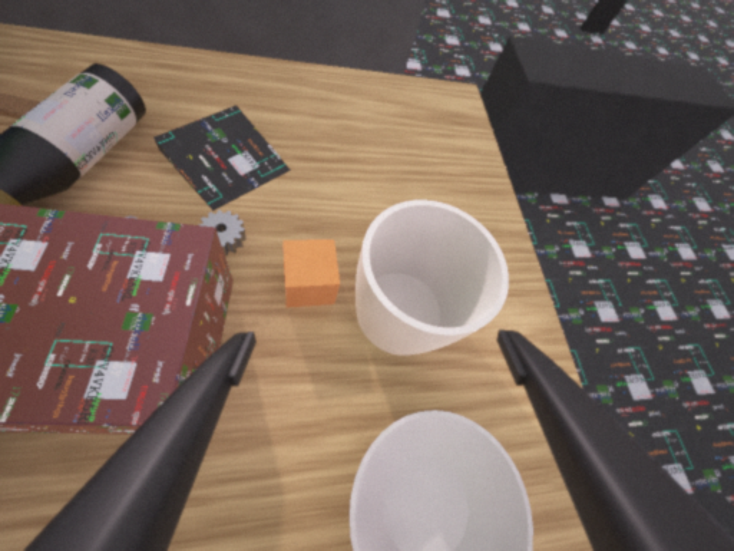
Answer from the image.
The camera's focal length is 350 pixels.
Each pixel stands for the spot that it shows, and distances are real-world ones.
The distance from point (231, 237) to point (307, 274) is 78 mm.
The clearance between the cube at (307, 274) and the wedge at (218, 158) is 79 mm.
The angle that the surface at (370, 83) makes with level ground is 0°.
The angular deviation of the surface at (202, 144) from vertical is 81°.
